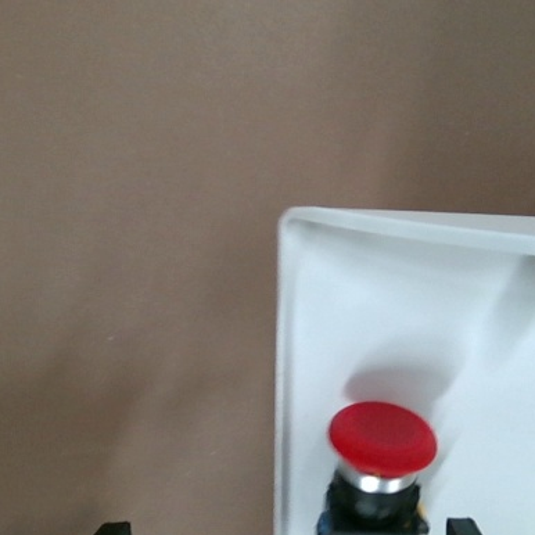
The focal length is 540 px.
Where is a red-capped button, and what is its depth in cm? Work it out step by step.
Location: (381, 437)
Opposite edges: (330, 440), (435, 440)
Apparent size = 435 - 330 = 105 px
Real size ≈ 3.6 cm
Depth = focal length × real size / apparent size = 540 × 3.6 / 105 = 18.5 cm
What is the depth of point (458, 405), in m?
0.197
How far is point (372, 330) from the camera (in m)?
0.181
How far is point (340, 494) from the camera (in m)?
0.187
